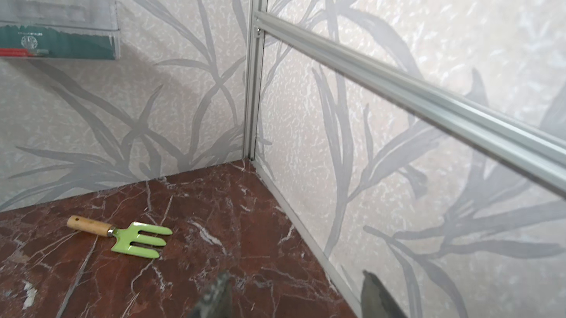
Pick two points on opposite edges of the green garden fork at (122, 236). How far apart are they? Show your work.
Physical size ≈ 18.5 cm
Endpoints: (69, 227), (165, 244)
Apparent size = √((165 - 69)² + (244 - 227)²) = 97 px
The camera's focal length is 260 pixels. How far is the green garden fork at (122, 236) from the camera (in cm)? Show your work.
Depth = focal length · physical size / apparent size = 260 · 18.5 / 97 = 49.6 cm
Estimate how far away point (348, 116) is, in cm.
47.5
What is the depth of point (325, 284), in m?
0.513
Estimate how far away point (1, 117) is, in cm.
50.6
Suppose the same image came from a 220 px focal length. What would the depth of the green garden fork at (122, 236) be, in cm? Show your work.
Depth = focal length · physical size / apparent size = 220 · 18.5 / 97 = 42.0 cm
